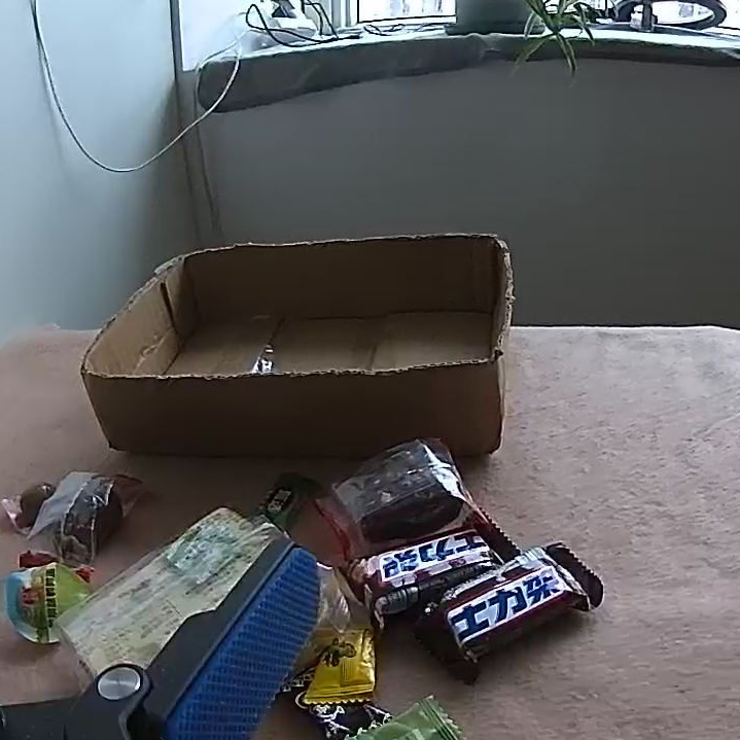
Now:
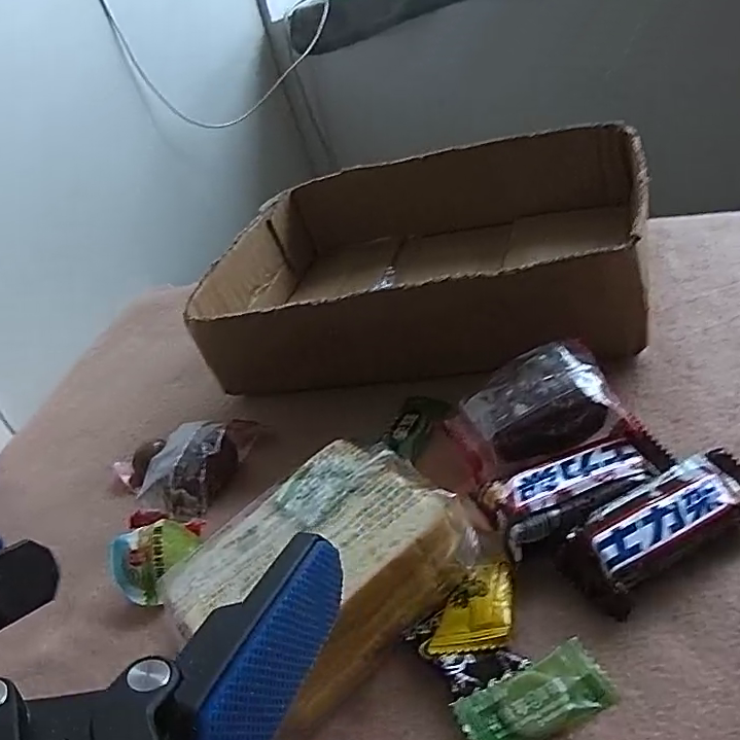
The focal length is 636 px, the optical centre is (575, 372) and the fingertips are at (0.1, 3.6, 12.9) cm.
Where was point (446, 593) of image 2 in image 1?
[318, 652]
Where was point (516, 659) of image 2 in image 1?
[380, 712]
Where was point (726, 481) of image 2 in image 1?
[562, 571]
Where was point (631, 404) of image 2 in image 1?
[481, 500]
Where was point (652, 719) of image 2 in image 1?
out of view
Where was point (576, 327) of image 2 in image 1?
[438, 428]
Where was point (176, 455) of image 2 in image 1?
[67, 502]
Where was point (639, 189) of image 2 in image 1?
[505, 306]
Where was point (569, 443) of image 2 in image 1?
[427, 530]
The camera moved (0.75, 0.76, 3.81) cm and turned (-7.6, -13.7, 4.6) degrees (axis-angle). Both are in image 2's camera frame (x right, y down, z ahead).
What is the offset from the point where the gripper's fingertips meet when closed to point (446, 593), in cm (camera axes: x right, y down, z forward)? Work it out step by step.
In image 1: (318, 652)
Lens distortion: too large to triangulate
Depth by eye ~ 20.6 cm
Right of the camera ~ -4.5 cm
Down from the camera ~ 7.6 cm
Offset = (right, down, depth) - fingertips = (-4.5, 7.6, 20.6) - (0.1, 3.6, 12.9) = (-4.6, 4.0, 7.7) cm
Would the fingertips close on that exact spot? no
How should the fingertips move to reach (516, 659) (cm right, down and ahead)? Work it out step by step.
In image 1: (380, 712)
Lens distortion: too large to triangulate
Depth by eye ~ 19.0 cm
Right of the camera ~ -1.9 cm
Down from the camera ~ 9.3 cm
Offset = (right, down, depth) - fingertips = (-1.9, 9.3, 19.0) - (0.1, 3.6, 12.9) = (-2.0, 5.7, 6.1) cm
Would the fingertips close on that exact spot? no
